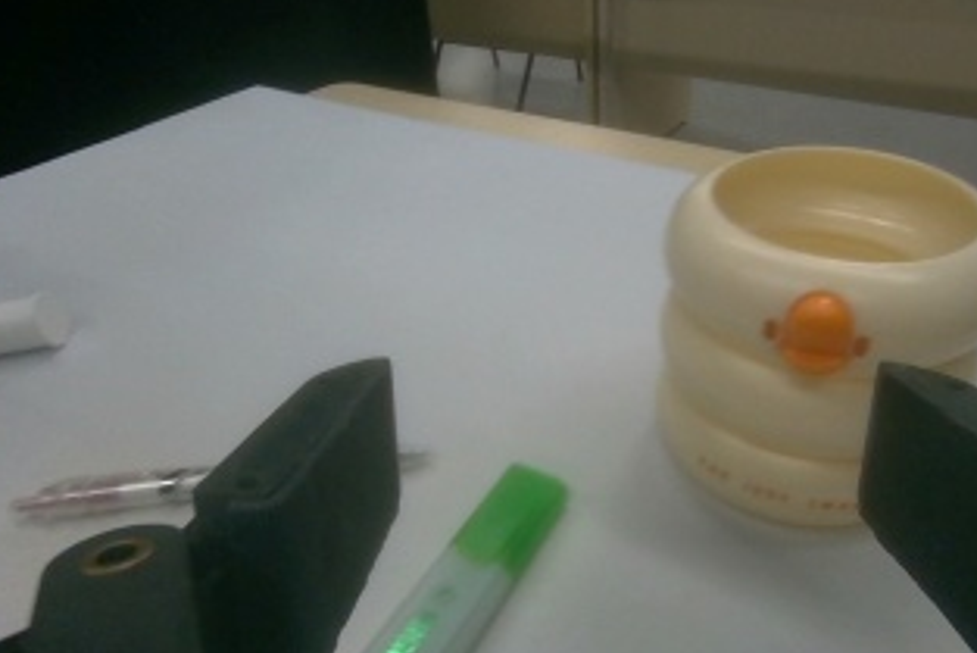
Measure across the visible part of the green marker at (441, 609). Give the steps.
Actual span: about 2.4 cm
Edges: (416, 589), (479, 639)
Span in the image = sqrt((479 - 416)^2 + (639 - 589)^2) = 80 px
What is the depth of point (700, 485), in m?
0.246
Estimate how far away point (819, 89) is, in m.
1.604
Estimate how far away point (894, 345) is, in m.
0.172
